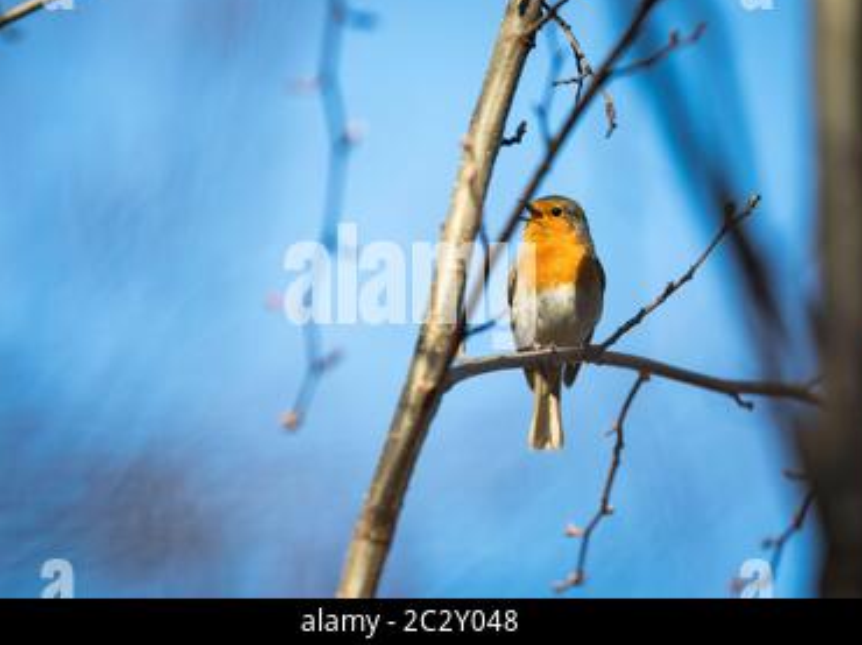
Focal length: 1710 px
What does the bird located at (x=553, y=303) measure lengthwise, in cm? A rough figure will do. Tell me briefly.

About 15 centimeters, I think.

I want to know how far the bird located at (x=553, y=303) is from the camera. [cm] A rough figure will do. Tell me briefly.

100 centimeters or so.

how wide the bird located at (x=553, y=303) is, in cm? A rough figure will do. Tell me briefly.

I'd put it at 5 centimeters.

